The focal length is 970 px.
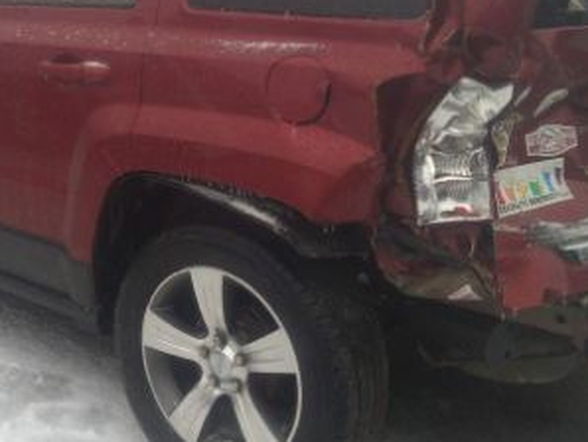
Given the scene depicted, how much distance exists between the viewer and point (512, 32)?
209cm

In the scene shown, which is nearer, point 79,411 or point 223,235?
point 223,235

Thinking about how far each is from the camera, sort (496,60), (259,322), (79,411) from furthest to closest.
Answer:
(79,411)
(259,322)
(496,60)

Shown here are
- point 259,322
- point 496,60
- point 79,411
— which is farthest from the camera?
point 79,411

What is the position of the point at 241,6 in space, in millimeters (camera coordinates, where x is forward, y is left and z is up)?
(2365, 128, 526)

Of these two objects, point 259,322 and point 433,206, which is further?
point 259,322

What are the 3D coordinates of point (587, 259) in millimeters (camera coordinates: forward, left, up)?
(2161, -616, -79)

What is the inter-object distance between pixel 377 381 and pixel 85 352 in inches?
55.5

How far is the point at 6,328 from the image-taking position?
354 centimetres

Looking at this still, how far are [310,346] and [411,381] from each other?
44.1 inches

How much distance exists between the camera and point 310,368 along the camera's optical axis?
2293 millimetres

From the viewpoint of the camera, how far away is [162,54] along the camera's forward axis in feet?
8.02

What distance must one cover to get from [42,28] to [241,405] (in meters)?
1.21

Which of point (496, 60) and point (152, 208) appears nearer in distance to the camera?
point (496, 60)

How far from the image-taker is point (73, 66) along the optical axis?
8.59 feet

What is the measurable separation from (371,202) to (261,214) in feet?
0.93

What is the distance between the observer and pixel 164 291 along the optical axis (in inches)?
101

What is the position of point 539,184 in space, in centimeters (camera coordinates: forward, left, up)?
(219, -53, 8)

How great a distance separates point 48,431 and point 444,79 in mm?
1595

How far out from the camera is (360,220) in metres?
2.13

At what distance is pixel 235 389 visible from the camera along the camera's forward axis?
2.50m

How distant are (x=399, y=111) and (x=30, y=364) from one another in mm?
1777

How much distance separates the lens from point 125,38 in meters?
2.54
